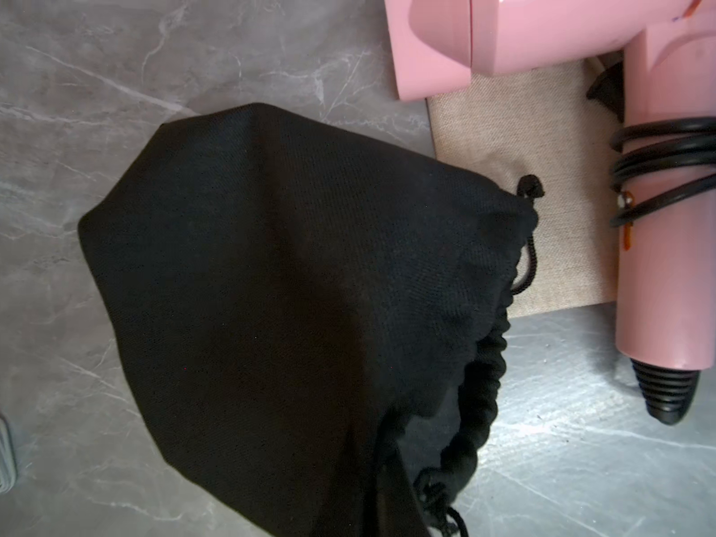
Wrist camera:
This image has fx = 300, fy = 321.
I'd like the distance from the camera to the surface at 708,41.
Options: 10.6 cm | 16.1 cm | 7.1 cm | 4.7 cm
10.6 cm
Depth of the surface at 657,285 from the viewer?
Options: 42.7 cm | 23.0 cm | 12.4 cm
12.4 cm
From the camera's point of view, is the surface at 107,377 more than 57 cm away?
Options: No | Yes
No
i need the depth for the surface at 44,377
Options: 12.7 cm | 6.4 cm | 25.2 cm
25.2 cm
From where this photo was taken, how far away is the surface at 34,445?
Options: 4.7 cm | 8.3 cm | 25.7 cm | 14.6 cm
25.7 cm
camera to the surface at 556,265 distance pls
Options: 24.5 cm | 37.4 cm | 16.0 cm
16.0 cm
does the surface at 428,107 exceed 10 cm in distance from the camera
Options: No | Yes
Yes
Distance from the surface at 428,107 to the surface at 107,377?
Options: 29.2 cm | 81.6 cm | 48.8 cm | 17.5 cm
29.2 cm
